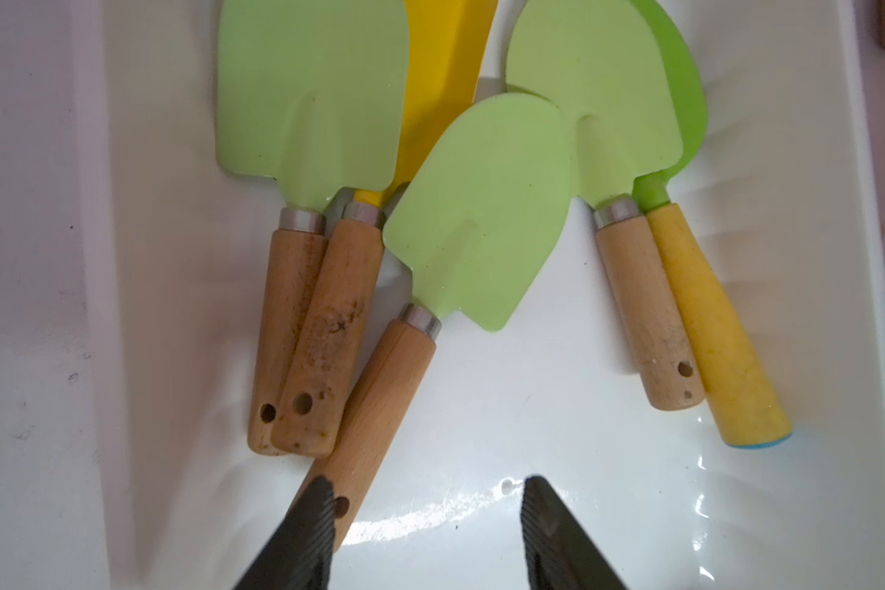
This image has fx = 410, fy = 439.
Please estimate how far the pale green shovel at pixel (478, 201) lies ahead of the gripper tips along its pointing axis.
around 10.8cm
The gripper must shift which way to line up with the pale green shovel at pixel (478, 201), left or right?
right
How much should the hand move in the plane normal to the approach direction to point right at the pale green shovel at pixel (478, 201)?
2.3cm to the right; 3.3cm up
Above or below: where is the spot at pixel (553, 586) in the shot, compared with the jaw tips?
below
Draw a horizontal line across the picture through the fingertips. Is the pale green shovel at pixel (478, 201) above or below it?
above
